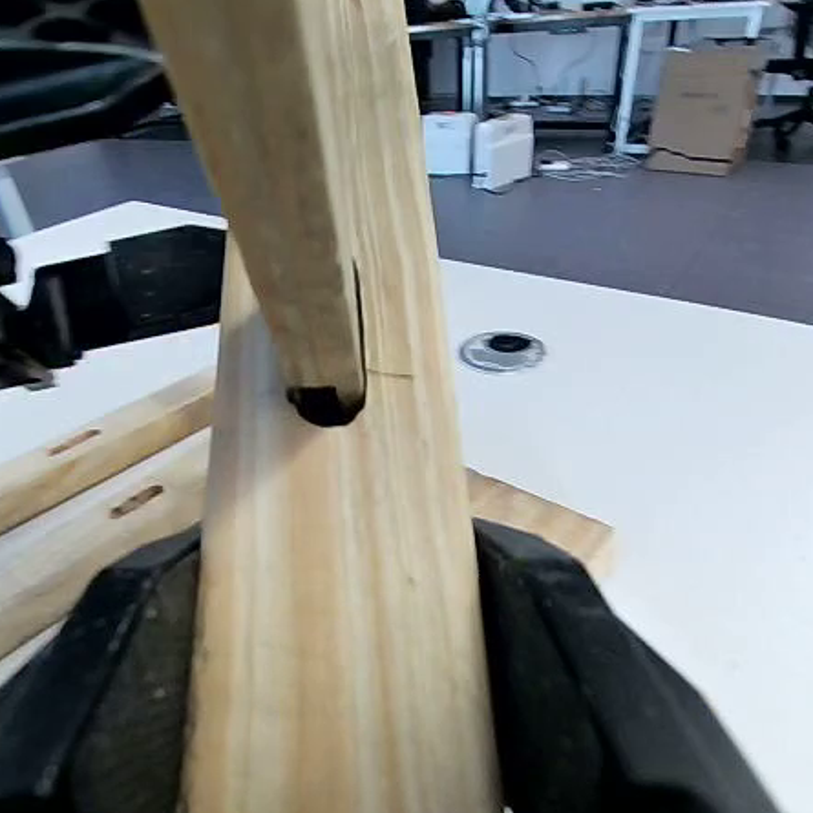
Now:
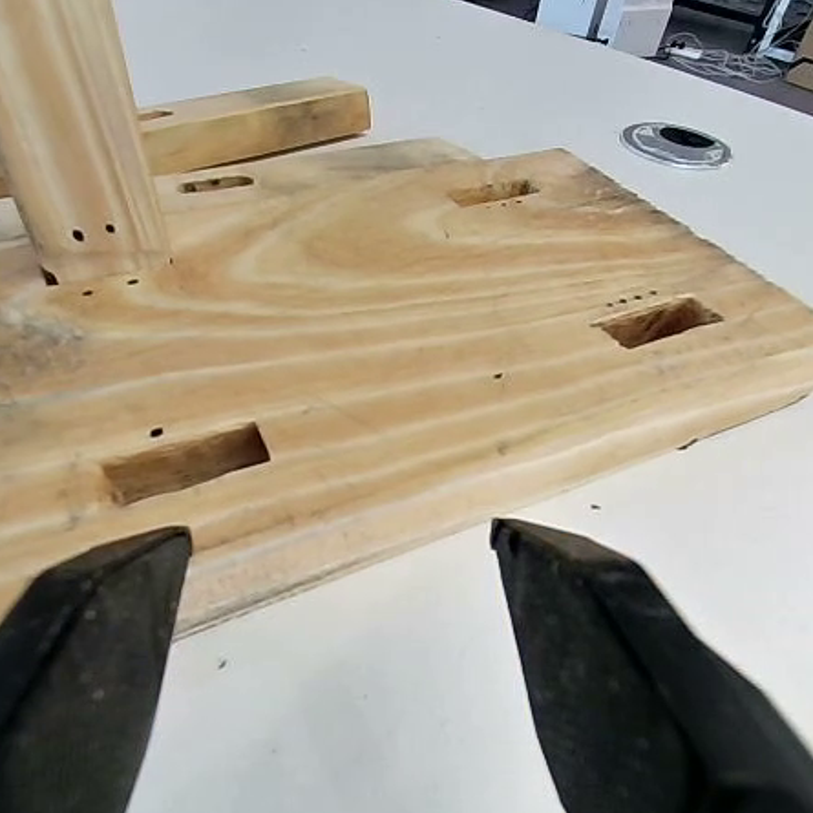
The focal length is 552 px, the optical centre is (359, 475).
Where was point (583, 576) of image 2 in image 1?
on the gripper
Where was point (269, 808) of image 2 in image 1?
out of view
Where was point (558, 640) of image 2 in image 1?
on the gripper
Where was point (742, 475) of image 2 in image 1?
hidden
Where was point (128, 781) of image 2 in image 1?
on the gripper
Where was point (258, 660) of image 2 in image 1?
out of view
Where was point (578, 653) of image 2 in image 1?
on the gripper
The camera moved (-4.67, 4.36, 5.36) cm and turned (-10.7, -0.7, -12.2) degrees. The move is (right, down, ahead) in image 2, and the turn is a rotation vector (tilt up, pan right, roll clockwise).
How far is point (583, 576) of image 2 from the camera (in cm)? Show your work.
Same point in image 1: it moves with the camera, so can't triangulate
Depth ≈ 7.1 cm
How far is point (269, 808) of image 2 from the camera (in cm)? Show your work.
Same point in image 1: out of view, so can't triangulate
Depth ≈ 11.4 cm
